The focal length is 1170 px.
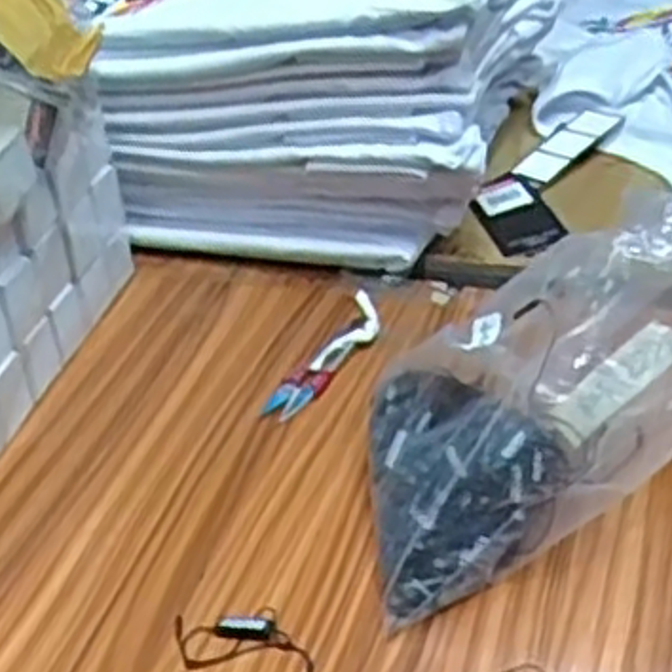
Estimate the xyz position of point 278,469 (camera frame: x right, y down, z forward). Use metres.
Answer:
(-0.033, 0.076, 0.667)

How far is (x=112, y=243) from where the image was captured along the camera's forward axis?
821 millimetres

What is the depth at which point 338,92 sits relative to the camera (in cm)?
75.0

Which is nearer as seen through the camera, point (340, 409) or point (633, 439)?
point (633, 439)

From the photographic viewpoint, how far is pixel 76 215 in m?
0.770

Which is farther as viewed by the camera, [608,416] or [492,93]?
[492,93]

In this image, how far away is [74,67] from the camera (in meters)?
0.671

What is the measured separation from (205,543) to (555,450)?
0.191 meters

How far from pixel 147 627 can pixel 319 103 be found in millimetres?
355

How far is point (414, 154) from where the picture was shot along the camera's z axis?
745 millimetres

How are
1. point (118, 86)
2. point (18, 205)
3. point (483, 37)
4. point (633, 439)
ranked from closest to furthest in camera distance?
point (633, 439) < point (18, 205) < point (118, 86) < point (483, 37)

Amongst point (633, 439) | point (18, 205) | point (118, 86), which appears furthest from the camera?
point (118, 86)

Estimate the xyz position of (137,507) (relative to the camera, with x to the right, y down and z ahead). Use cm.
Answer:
(-11.0, 9.5, 64.8)

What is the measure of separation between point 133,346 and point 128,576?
20.2 centimetres

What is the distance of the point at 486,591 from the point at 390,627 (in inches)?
2.03

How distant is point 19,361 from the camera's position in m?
0.713

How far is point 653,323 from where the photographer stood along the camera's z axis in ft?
2.051

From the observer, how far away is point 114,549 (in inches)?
24.54

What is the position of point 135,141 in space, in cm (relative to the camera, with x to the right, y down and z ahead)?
(-13.7, -13.3, 80.6)

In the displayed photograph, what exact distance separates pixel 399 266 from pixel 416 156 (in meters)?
0.082

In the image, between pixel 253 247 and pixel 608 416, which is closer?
pixel 608 416

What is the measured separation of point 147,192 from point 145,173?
19 millimetres

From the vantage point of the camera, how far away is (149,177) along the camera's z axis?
2.710 ft
